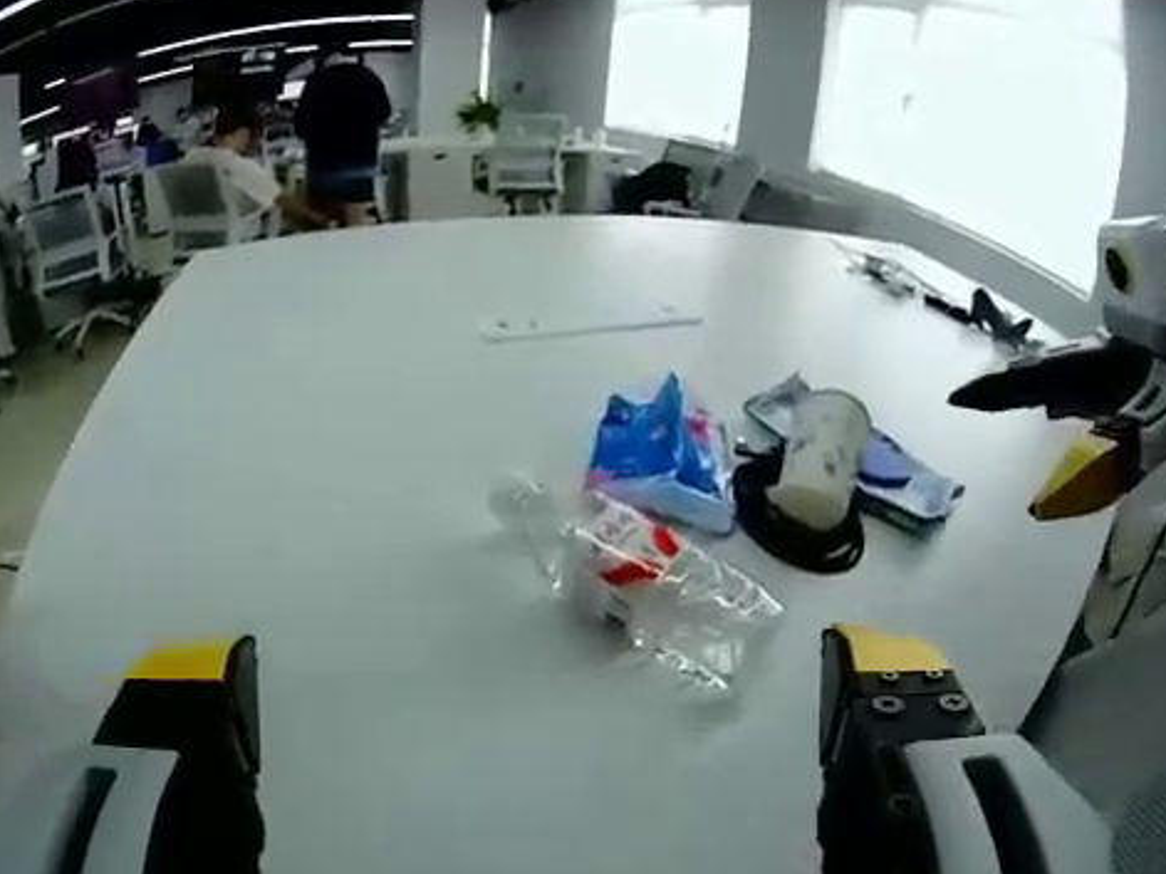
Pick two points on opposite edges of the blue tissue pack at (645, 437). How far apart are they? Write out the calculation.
True size ~ 11.2 cm
Endpoints: (599, 422), (730, 466)
Size in pixels = sqrt((730 - 599)**2 + (466 - 422)**2) = 138 px
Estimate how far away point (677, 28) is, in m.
3.02
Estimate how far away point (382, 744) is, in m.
0.21
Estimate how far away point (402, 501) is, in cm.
34.7
